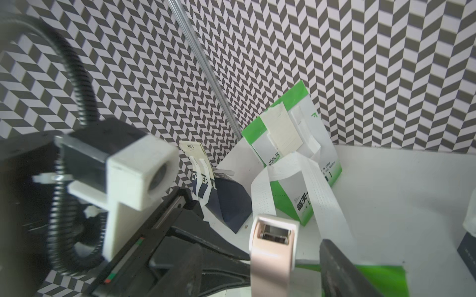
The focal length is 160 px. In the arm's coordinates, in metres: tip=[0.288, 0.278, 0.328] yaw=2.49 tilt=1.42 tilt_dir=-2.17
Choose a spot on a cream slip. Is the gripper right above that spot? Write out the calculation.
Cream slip: pixel (283, 131)
Going straight down, the gripper lands at: (258, 259)
Offset right in the image ≈ 0.040 m
Offset up in the image ≈ 0.292 m
Image right, in the arm's axes = (cos(yaw), sin(yaw)) = (cos(2.49), sin(2.49)) = (-0.795, 0.606)
Image up, in the arm's axes = (-sin(yaw), cos(yaw)) = (-0.606, -0.795)
Move = offset right × image right + offset up × image up = 0.040 × (-0.795, 0.606) + 0.292 × (-0.606, -0.795) = (-0.209, -0.208) m
New position = tip + move = (0.288, 0.278) + (-0.209, -0.208) = (0.079, 0.070) m
Distance to move = √((-0.209)² + (-0.208)²) = 0.295 m
Lined up (within 0.02 m)? 0.295 ≥ 0.02, so no
